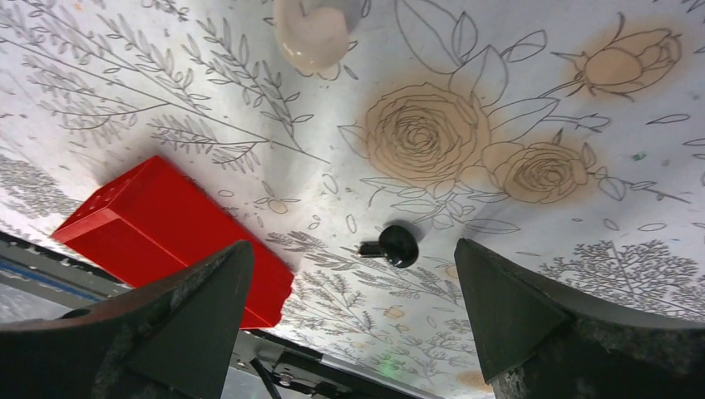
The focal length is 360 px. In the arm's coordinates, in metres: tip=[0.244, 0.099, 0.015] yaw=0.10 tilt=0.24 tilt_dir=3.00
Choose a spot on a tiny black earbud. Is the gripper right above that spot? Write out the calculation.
Tiny black earbud: pixel (395, 247)
Going straight down, the gripper lands at: (361, 221)
Error right in the image ~ 0.017 m
Error up in the image ~ -0.001 m
Image right, in the arm's axes = (cos(yaw), sin(yaw)) = (cos(0.10), sin(0.10)) = (0.995, 0.100)
Image up, in the arm's axes = (-sin(yaw), cos(yaw)) = (-0.100, 0.995)
Move = error right * image right + error up * image up = 0.017 * (0.995, 0.100) + (-0.001) * (-0.100, 0.995) = (0.017, 0.001) m
Goal = tip + move = (0.244, 0.099) + (0.017, 0.001) = (0.261, 0.100) m
Length of the move = sqrt(0.017**2 + 0.001**2) = 0.017 m
Lined up (within 0.02 m)? 0.017 < 0.02, so yes
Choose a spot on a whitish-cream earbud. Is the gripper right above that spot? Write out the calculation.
Whitish-cream earbud: pixel (312, 35)
Going straight down, the gripper lands at: (361, 221)
Error right in the image ~ -0.010 m
Error up in the image ~ 0.085 m
Image right, in the arm's axes = (cos(yaw), sin(yaw)) = (cos(0.10), sin(0.10)) = (0.995, 0.100)
Image up, in the arm's axes = (-sin(yaw), cos(yaw)) = (-0.100, 0.995)
Move = error right * image right + error up * image up = -0.010 * (0.995, 0.100) + 0.085 * (-0.100, 0.995) = (-0.018, 0.084) m
Goal = tip + move = (0.244, 0.099) + (-0.018, 0.084) = (0.226, 0.183) m
Length of the move = sqrt((-0.018)**2 + 0.084**2) = 0.086 m
Lined up (within 0.02 m)? 0.086 >= 0.02, so no
